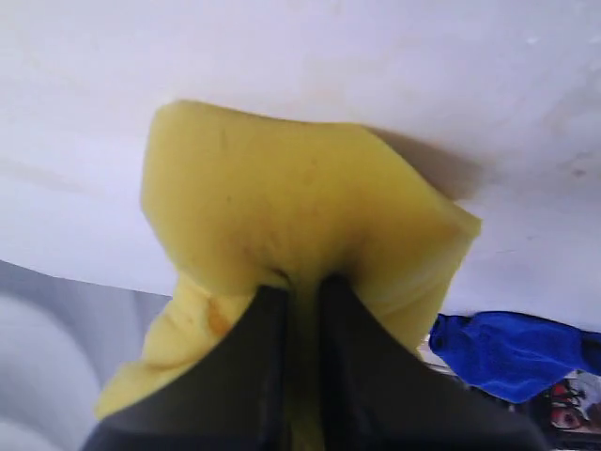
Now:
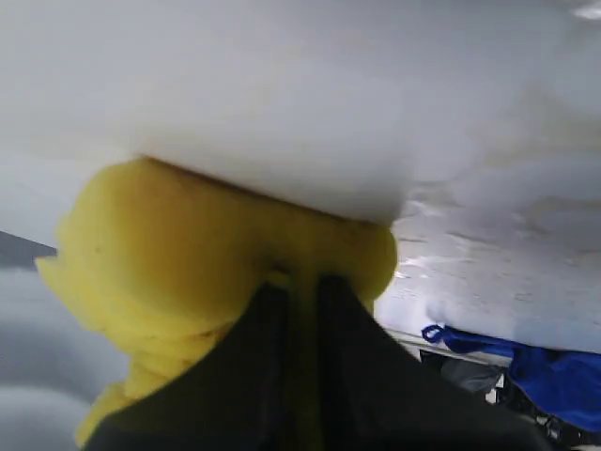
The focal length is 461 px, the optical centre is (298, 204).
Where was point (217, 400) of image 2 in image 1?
on the gripper
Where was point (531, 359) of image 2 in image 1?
[448, 326]
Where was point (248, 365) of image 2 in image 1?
on the gripper
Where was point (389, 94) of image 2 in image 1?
out of view
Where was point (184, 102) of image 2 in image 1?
out of view
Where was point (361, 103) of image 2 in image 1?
out of view
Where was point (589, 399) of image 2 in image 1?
[508, 367]
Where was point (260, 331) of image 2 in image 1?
on the gripper
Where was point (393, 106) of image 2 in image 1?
out of view
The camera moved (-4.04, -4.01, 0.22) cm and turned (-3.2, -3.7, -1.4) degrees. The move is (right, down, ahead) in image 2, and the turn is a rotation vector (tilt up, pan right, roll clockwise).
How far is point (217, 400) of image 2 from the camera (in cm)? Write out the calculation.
In image 1: it moves with the camera, so can't triangulate
Depth by eye ≈ 6.1 cm
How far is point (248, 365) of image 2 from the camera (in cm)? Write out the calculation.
In image 1: it moves with the camera, so can't triangulate
Depth by eye ≈ 7.3 cm
